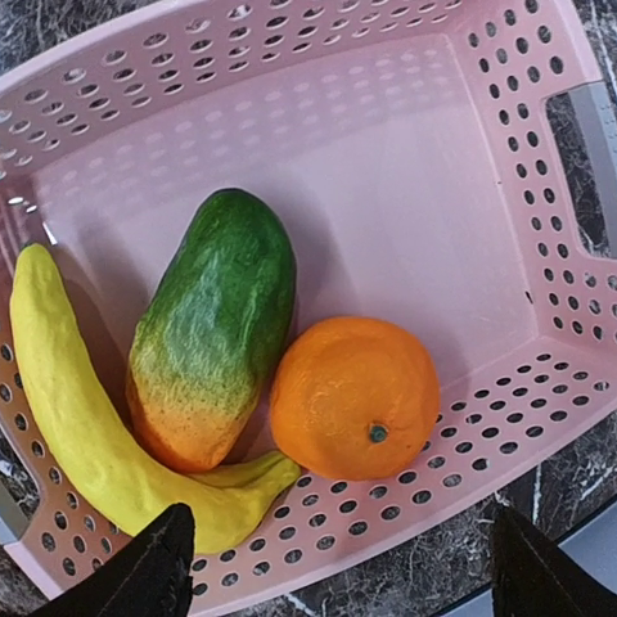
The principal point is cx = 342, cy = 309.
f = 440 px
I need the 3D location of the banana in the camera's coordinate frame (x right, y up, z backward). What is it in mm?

-83, -61, -139

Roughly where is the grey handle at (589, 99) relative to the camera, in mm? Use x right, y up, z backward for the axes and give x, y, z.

103, 87, -149

